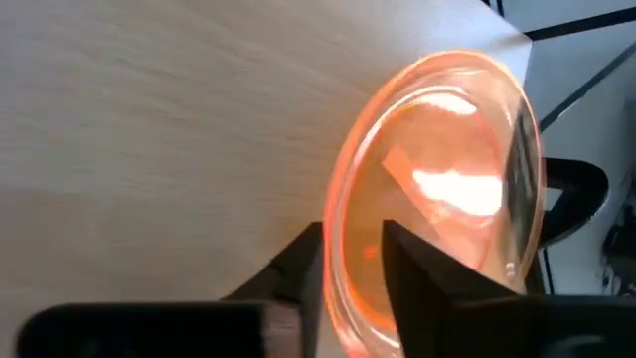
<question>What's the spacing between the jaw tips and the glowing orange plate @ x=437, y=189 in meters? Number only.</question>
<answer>0.071</answer>
